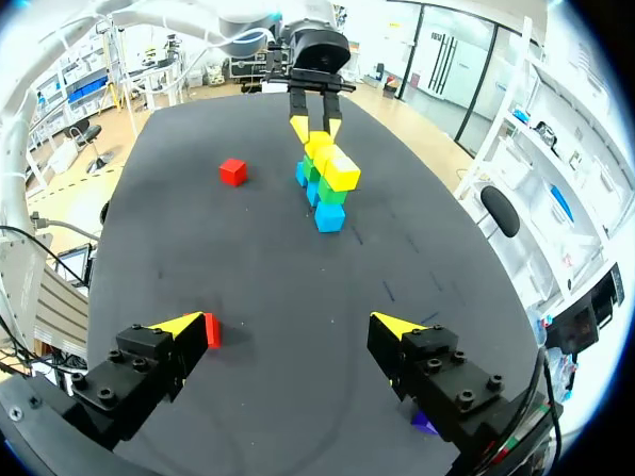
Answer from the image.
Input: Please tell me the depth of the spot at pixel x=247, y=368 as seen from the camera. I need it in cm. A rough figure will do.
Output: Around 18 centimeters.
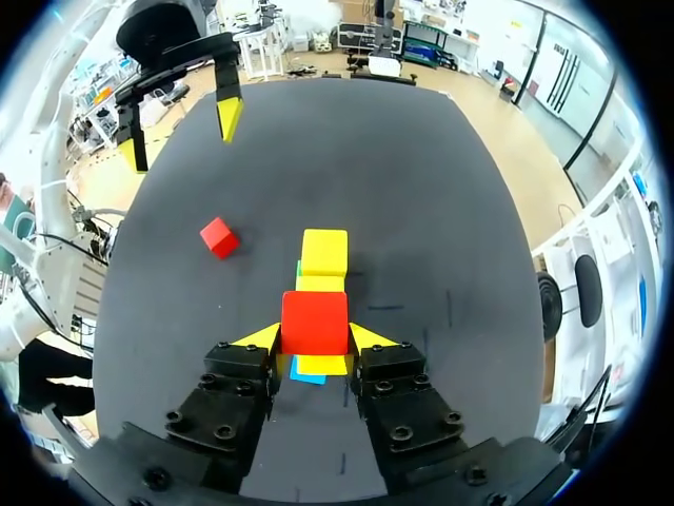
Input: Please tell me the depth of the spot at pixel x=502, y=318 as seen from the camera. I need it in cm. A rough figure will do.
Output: Around 20 centimeters.
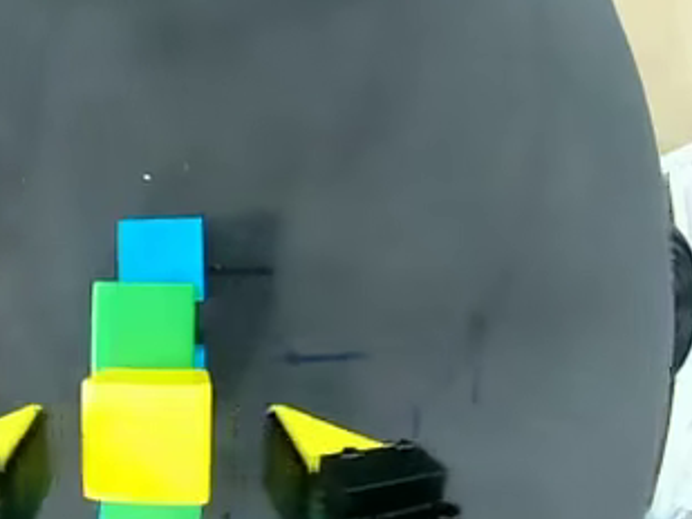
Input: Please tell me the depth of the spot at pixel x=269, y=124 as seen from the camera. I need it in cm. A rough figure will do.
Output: Around 20 centimeters.
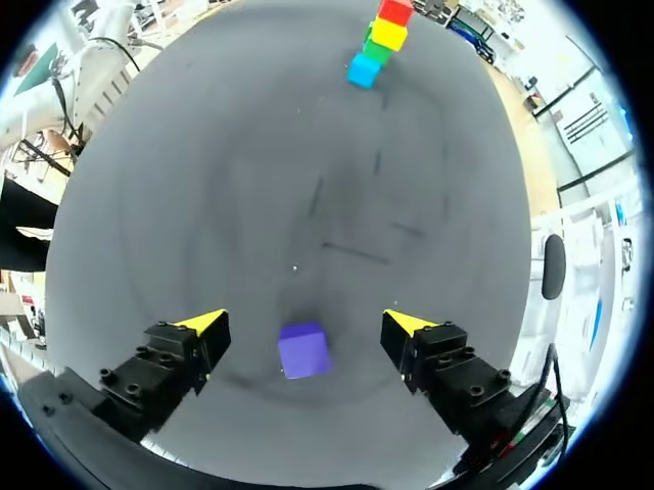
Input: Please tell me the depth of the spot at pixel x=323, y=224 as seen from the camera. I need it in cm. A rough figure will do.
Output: Around 17 centimeters.
